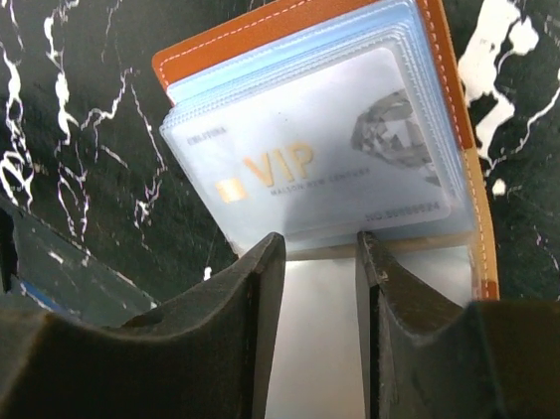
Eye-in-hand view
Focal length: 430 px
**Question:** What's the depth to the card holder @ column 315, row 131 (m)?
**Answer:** 0.132 metres

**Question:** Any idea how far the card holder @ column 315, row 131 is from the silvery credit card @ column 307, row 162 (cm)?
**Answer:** 1.2 centimetres

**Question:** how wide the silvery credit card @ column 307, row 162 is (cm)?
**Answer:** 5.4 centimetres

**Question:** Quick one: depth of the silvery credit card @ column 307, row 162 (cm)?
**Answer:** 13.9 centimetres

